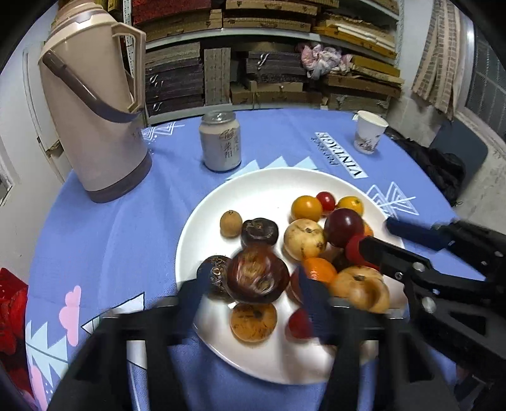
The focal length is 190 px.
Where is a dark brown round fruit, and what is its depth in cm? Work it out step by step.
Position in the image: (257, 277)
Edges: (235, 299), (276, 255)
Apparent size = √((276 − 235)² + (299 − 255)²) = 60 px
Actual size ≈ 3.6 cm
Depth = focal length × actual size / apparent size = 190 × 3.6 / 60 = 11.4 cm
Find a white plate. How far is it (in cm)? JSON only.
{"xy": [266, 193], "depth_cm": 26.1}
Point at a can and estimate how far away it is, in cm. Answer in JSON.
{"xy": [220, 130], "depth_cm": 26.0}
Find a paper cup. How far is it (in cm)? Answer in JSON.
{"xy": [371, 126], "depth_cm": 31.7}
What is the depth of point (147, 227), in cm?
24.2
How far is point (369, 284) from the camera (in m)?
0.117
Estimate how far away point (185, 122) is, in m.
0.435
